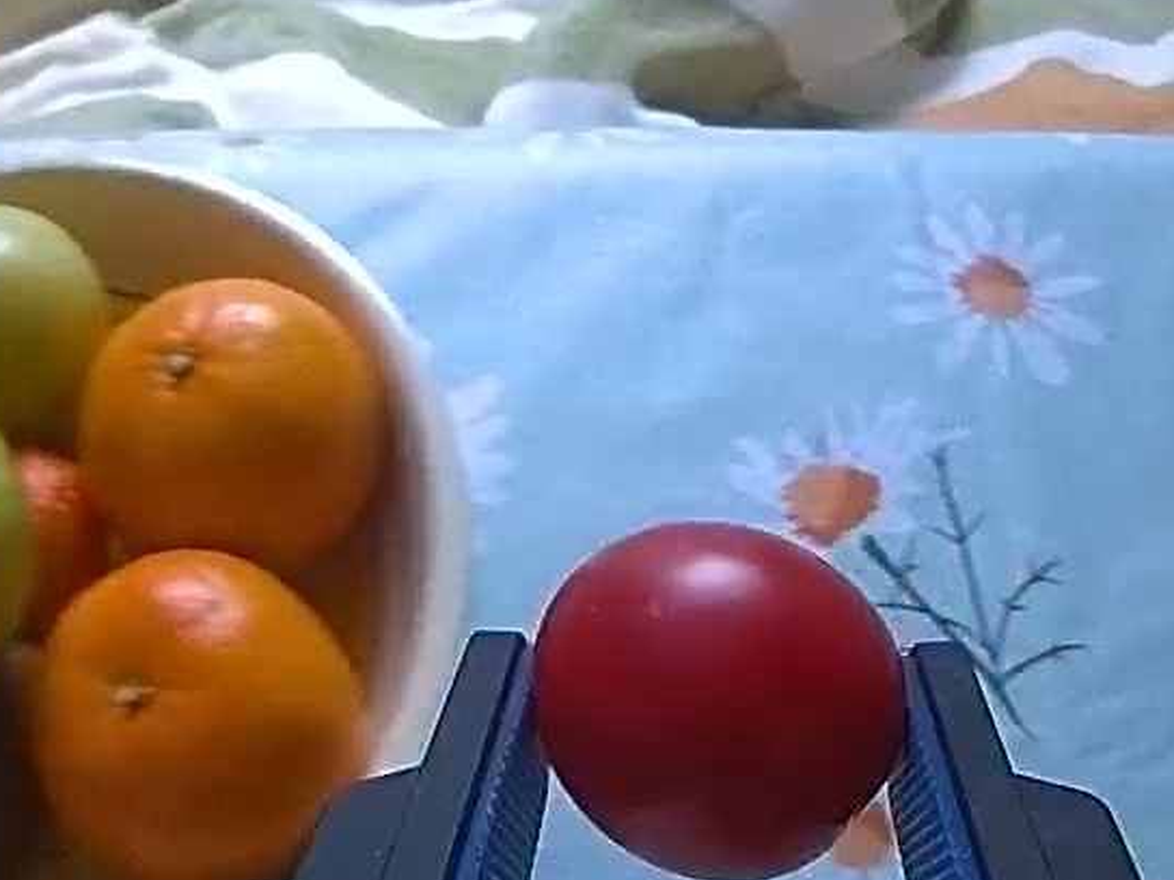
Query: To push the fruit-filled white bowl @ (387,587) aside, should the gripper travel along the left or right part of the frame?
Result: Left.
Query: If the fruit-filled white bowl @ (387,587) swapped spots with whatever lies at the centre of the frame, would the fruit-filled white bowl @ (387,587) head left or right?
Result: Right.
